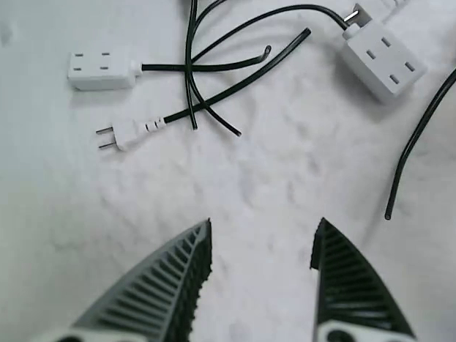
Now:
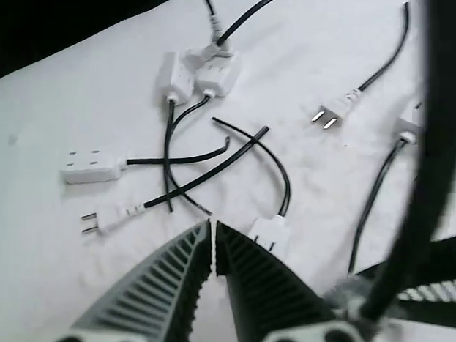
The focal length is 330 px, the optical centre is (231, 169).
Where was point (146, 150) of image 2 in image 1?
[162, 52]
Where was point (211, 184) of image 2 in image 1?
[240, 98]
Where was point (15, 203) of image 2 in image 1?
[22, 111]
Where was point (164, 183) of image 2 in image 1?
[185, 95]
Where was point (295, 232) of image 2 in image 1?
[332, 157]
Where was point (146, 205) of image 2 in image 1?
[166, 120]
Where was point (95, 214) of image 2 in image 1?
[111, 129]
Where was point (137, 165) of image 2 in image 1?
[154, 71]
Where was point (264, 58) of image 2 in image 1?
out of view
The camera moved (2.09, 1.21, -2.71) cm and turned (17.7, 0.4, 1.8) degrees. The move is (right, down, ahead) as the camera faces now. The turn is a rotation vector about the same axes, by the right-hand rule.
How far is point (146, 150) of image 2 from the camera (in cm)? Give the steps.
In image 1: (162, 52)
Lens distortion: small
With the camera's turn undone = (162, 52) rotated by (-17.7, -0.4, -1.8) degrees = (162, 160)
Parallax in x = 162 - 146 = 16 px
Pixels from centre = 162 - 231 = -69 px
Depth = (focal length * move right - pixels from centre * move ahead) / parallax = (330 * 2.09 - (-69) * (-2.71)) / 16 = (689.7 - 186.99) / 16 = 502.71 / 16 = 31.4 cm
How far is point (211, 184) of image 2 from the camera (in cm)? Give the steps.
In image 1: (240, 98)
Lens distortion: small
With the camera's turn undone = (240, 98) rotated by (-17.7, -0.4, -1.8) degrees = (237, 201)
Parallax in x = 237 - 211 = 26 px
Pixels from centre = 237 - 231 = 6 px
Depth = (focal length * move right - pixels from centre * move ahead) / parallax = (330 * 2.09 - 6 * (-2.71)) / 26 = (689.7 - (-16.26)) / 26 = 705.96 / 26 = 27.2 cm
